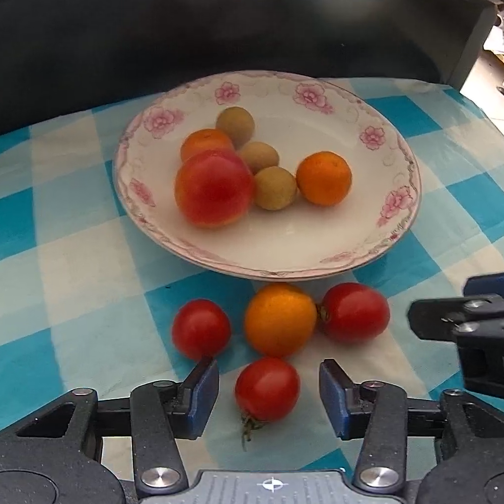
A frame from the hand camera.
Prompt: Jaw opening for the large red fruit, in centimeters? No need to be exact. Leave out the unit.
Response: 4

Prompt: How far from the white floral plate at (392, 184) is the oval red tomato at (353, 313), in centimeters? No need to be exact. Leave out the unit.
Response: 9

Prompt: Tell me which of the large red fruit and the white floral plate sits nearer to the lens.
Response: large red fruit

